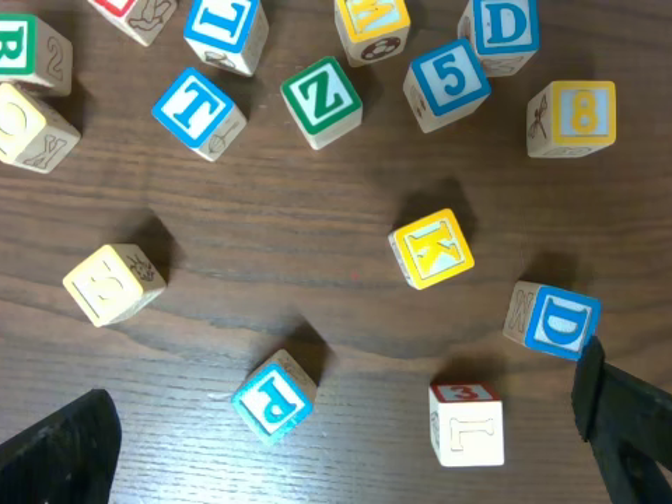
Is it wrong to say the yellow block located at (x=429, y=244) isn't to the right of the green block located at (x=6, y=30)?
Yes.
Turn this photo upside down. Is the cube located at (x=447, y=90) then to the left or right of the gripper?
Left.
Suppose a gust pushed the green block located at (x=6, y=30) rightward in the camera's view. Would that bring it nearer to the yellow block located at (x=429, y=244) side to side?
Yes.
